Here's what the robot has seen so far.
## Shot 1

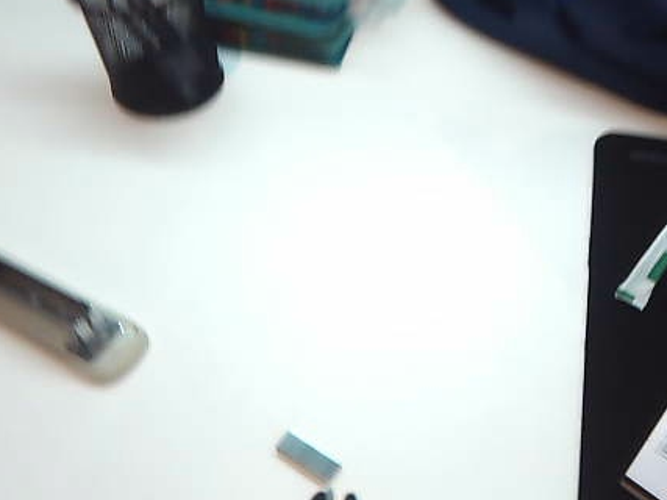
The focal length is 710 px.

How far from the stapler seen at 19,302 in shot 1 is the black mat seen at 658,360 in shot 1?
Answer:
Roughly 14.3 in
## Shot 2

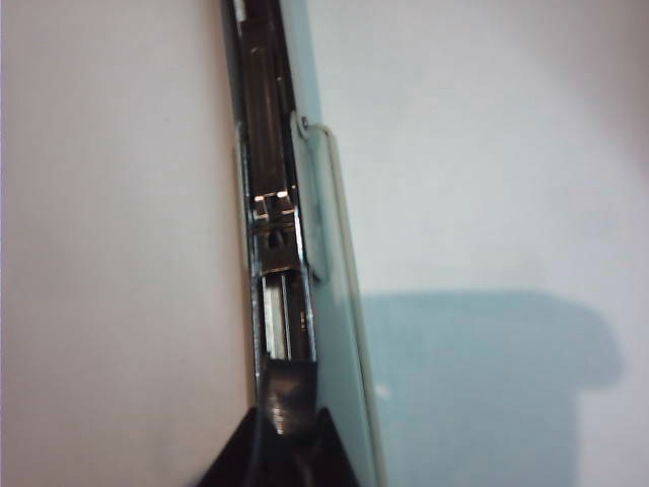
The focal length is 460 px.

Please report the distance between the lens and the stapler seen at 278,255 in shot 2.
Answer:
Roughly 5.1 in
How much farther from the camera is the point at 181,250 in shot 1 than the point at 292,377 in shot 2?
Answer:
14.3 in
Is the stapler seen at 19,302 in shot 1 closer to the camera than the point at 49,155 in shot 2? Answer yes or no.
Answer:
No
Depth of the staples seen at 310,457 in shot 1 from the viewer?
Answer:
Roughly 14.8 in
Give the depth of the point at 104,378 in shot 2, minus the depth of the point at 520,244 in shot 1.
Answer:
-11.5 in
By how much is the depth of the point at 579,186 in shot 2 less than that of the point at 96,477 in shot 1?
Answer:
9.1 in
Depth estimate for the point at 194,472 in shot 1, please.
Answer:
Roughly 14.9 in
